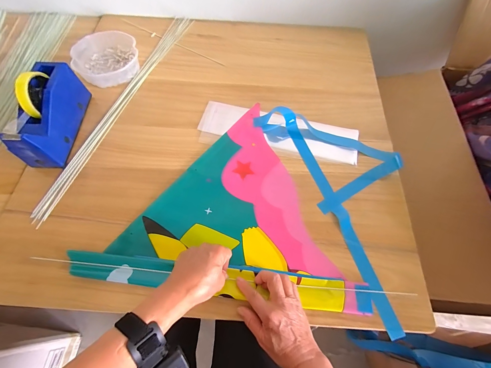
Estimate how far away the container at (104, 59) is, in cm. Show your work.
Endpoints: (70, 61), (139, 62)
Real span ≈ 17.6 cm
Span in the image = √((139 - 70)² + (62 - 61)²) = 69 px
Focal length ≈ 240 px
Distance from the camera = focal length · real span / span in the image = 240 · 17.6 / 69 = 61.2 cm
